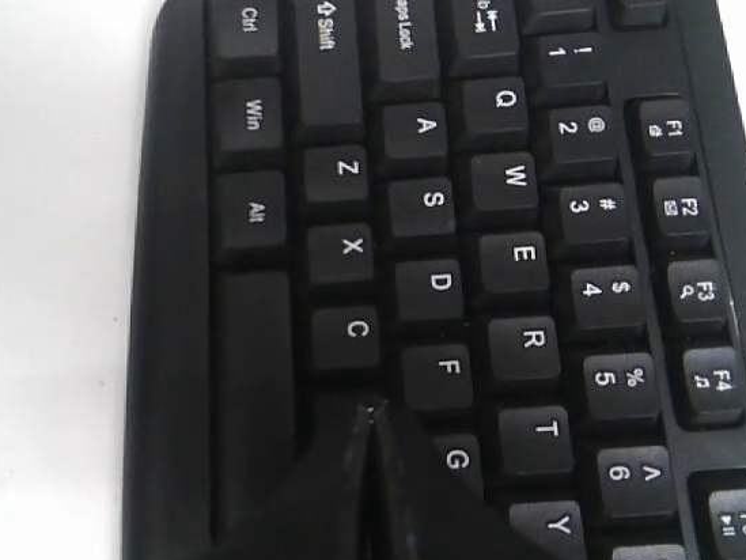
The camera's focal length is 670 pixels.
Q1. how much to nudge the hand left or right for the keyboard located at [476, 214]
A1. 2.4 cm to the right

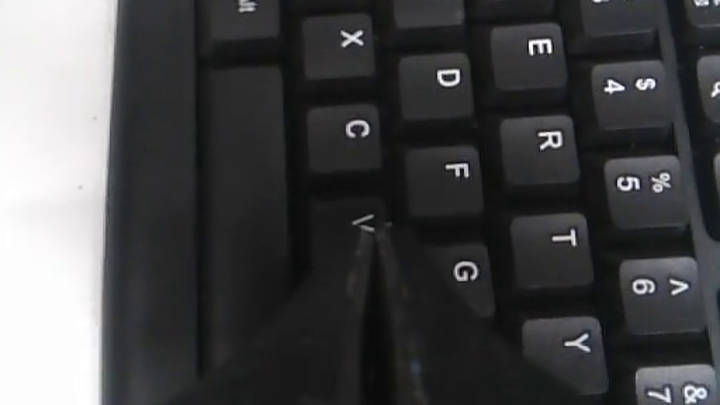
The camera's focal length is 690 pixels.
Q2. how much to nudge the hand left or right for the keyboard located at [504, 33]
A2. 2.7 cm to the right

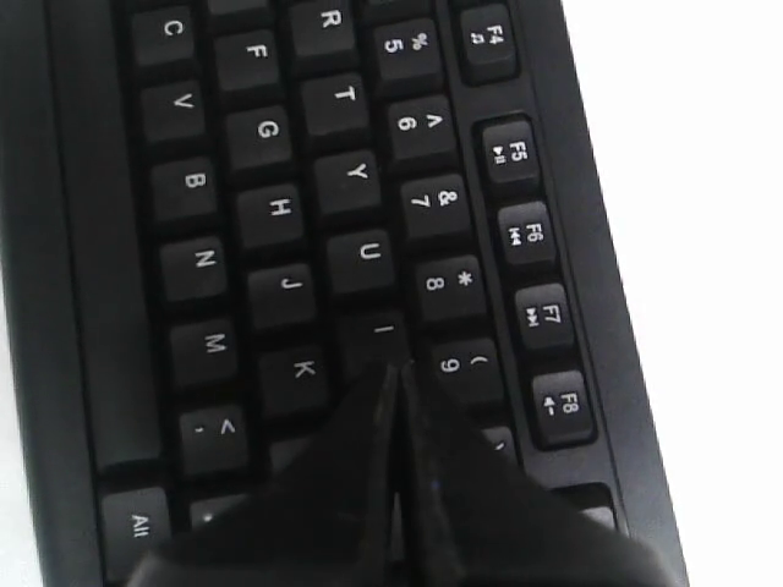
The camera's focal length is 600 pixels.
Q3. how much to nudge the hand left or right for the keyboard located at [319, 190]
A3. 1.7 cm to the left

